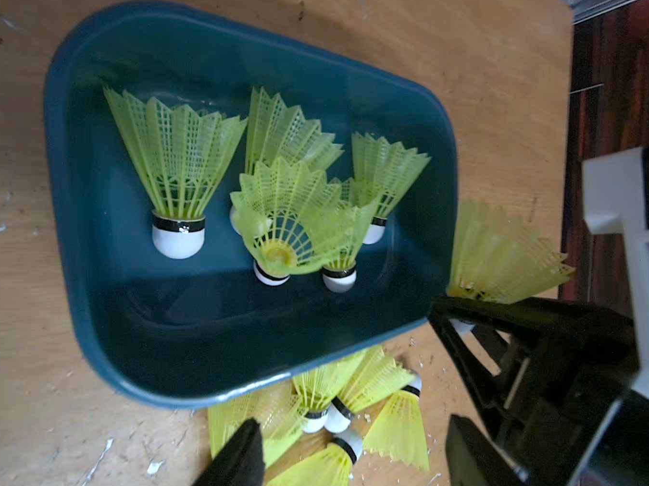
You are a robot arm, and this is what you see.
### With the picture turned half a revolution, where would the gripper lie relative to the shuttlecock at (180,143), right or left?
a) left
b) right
a

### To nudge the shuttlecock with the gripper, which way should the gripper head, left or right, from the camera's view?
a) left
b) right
a

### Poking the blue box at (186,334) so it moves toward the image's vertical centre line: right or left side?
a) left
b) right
a

